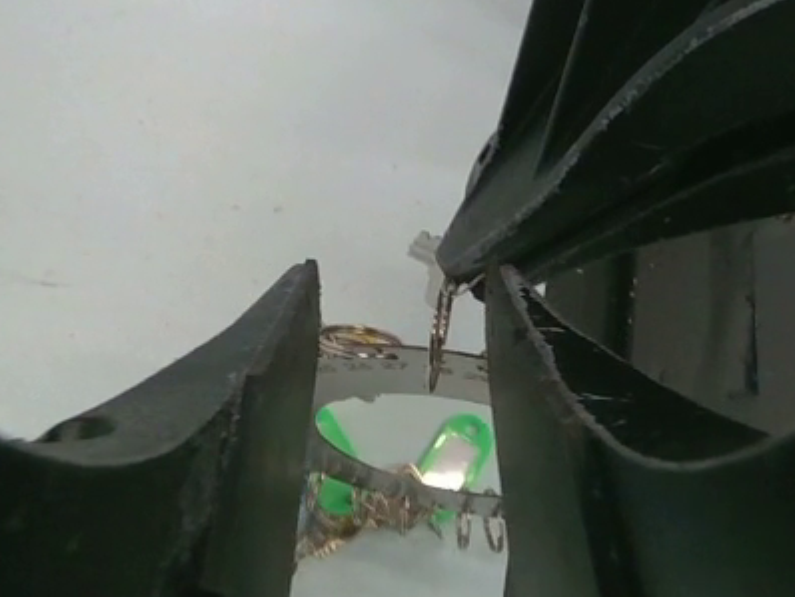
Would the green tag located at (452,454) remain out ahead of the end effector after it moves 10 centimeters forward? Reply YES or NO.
NO

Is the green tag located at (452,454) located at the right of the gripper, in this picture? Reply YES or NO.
YES

